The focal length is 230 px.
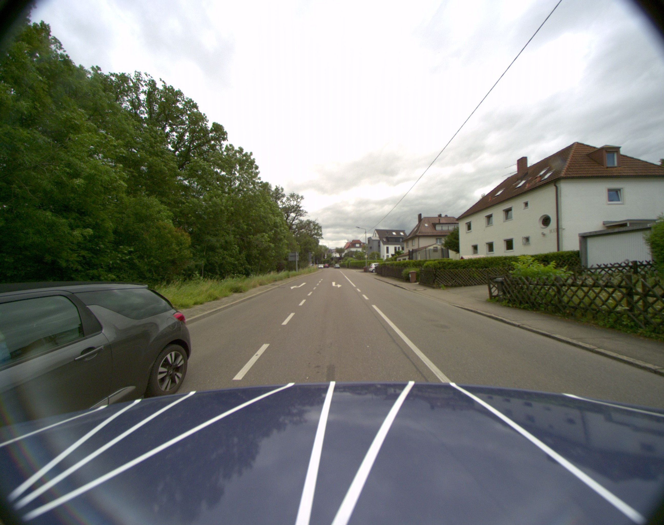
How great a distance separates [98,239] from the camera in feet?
34.5

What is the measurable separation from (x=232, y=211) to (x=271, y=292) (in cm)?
928

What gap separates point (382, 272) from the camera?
29.4m

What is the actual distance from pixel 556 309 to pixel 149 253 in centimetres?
1743

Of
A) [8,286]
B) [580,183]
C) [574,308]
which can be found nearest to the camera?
[574,308]

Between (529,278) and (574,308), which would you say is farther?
(529,278)

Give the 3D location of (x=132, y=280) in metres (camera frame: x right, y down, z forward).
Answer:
(-10.68, 0.80, 12.41)

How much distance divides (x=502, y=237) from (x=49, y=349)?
90.3 ft

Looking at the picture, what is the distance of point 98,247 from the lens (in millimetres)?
10399

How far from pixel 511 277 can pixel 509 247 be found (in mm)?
17444

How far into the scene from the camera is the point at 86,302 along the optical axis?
90.1 inches

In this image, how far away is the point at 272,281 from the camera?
20.9 meters

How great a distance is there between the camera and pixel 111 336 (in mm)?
2234

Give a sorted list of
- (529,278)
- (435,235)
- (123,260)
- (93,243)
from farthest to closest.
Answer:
(435,235) → (123,260) → (93,243) → (529,278)

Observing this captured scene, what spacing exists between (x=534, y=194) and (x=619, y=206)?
15.8 ft

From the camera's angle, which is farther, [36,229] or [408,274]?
[408,274]

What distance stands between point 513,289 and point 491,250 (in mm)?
20003

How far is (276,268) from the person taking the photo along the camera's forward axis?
3993 centimetres

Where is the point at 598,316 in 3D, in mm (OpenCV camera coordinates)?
(5898, 1137, 5191)

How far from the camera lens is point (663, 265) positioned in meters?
7.11

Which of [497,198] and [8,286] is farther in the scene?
[497,198]

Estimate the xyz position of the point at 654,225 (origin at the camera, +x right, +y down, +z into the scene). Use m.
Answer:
(10.83, -1.33, 7.85)

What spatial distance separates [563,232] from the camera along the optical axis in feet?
53.5
